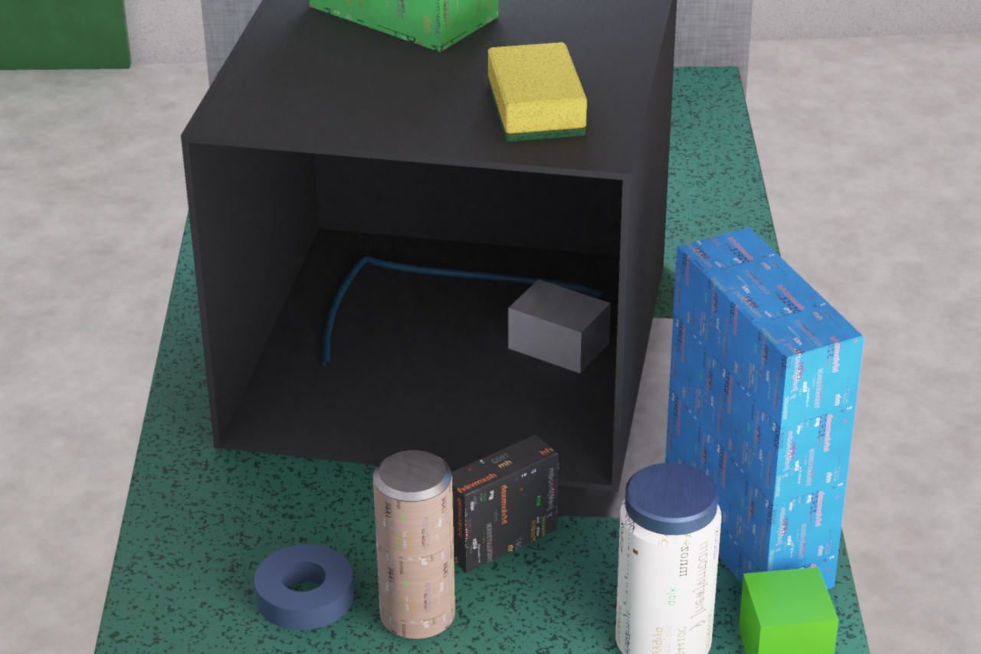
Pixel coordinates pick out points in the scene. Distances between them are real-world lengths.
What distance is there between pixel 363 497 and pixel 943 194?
226.0cm

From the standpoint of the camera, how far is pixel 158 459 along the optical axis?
1607mm

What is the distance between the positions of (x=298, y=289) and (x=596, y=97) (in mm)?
404

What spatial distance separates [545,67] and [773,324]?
26.0cm

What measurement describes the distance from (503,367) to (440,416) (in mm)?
83

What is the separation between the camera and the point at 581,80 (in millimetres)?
1517

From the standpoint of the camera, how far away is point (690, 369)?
1.472m

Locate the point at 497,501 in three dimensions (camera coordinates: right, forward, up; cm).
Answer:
(0.5, 147.6, -12.5)

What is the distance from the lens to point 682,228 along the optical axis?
1.877 metres

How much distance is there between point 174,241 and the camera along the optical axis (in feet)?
11.486

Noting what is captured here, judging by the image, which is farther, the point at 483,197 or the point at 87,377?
the point at 87,377

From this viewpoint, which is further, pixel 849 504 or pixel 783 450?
pixel 849 504

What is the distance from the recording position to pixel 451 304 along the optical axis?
1.768m

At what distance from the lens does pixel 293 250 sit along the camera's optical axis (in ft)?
5.860

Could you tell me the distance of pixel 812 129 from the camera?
3.802 metres

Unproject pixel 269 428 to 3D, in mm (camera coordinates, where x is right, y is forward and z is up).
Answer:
(-175, 1628, -80)

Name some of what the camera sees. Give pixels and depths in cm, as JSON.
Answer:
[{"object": "can", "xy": [415, 544], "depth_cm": 138.4}, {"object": "box", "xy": [762, 402], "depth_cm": 137.9}]

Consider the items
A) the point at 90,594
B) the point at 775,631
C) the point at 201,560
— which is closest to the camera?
the point at 775,631
